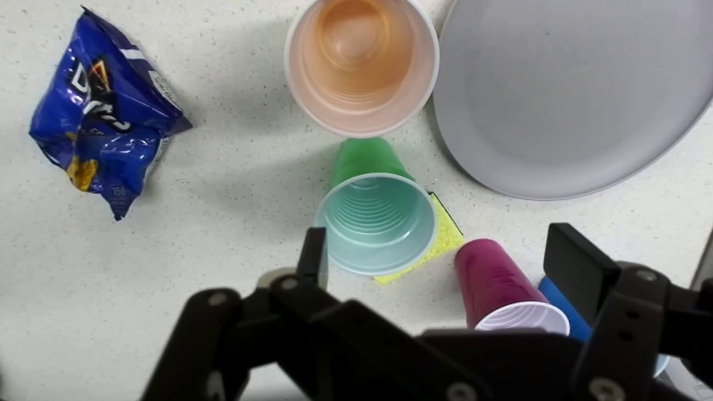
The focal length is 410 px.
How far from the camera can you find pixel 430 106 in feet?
1.243

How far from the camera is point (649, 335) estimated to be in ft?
0.268

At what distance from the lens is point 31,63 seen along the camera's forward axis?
1.121ft

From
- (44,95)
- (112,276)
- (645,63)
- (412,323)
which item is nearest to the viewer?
(44,95)

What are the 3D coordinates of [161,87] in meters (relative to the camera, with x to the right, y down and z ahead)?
(-0.163, -0.089, 0.335)

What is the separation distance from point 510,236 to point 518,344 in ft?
1.302

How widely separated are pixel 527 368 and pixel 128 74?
0.333 meters

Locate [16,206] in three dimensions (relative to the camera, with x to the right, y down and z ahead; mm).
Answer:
(-345, 11, 409)

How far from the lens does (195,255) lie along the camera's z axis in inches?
17.73

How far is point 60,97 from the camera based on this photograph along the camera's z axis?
0.316 m

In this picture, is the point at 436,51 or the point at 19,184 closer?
the point at 436,51

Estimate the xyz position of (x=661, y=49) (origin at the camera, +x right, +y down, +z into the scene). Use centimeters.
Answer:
(26.6, -12.9, 35.9)

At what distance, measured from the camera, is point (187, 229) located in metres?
0.433

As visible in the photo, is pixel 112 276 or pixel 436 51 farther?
pixel 112 276

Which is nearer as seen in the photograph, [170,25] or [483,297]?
[170,25]

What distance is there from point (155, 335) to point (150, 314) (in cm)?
3.6

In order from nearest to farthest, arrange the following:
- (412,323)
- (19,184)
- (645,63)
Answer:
(645,63) < (19,184) < (412,323)

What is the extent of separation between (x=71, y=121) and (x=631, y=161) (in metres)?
0.509

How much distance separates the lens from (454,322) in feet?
1.726

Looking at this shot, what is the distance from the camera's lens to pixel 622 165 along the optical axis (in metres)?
0.409

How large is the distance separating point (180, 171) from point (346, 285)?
8.81 inches

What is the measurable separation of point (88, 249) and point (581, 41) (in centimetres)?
53.0

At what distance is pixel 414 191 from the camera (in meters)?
0.315
